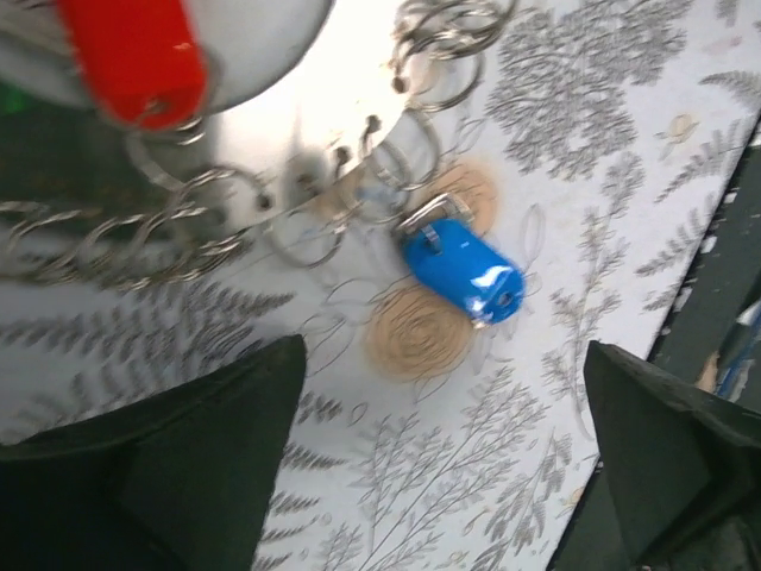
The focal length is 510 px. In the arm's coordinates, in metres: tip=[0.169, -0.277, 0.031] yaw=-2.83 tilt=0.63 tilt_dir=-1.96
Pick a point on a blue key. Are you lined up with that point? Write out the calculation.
Blue key: pixel (456, 264)
Going straight down, the gripper lands at: (414, 324)
Error right in the picture ≈ 0.009 m
Error up in the picture ≈ 0.023 m
Picture right, in the arm's axes = (cos(yaw), sin(yaw)) = (cos(-2.83), sin(-2.83)) = (-0.952, -0.307)
Picture up, in the arm's axes = (-sin(yaw), cos(yaw)) = (0.307, -0.952)
Move = error right * picture right + error up * picture up = 0.009 * (-0.952, -0.307) + 0.023 * (0.307, -0.952) = (-0.002, -0.025) m
Goal = tip + move = (0.169, -0.277) + (-0.002, -0.025) = (0.167, -0.302) m
Distance to move = sqrt((-0.002)^2 + (-0.025)^2) = 0.025 m
Lined up (within 0.02 m)? 0.025 >= 0.02, so no
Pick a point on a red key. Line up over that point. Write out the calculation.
Red key: pixel (130, 35)
Going straight down, the gripper lands at: (414, 324)
Error right in the picture ≈ -0.063 m
Error up in the picture ≈ 0.082 m
Picture right, in the arm's axes = (cos(yaw), sin(yaw)) = (cos(-2.83), sin(-2.83)) = (-0.952, -0.307)
Picture up, in the arm's axes = (-sin(yaw), cos(yaw)) = (0.307, -0.952)
Move = error right * picture right + error up * picture up = -0.063 * (-0.952, -0.307) + 0.082 * (0.307, -0.952) = (0.085, -0.059) m
Goal = tip + move = (0.169, -0.277) + (0.085, -0.059) = (0.254, -0.336) m
Distance to move = sqrt(0.085^2 + (-0.059)^2) = 0.103 m
Lined up before moving (within 0.02 m)? 0.103 >= 0.02, so no
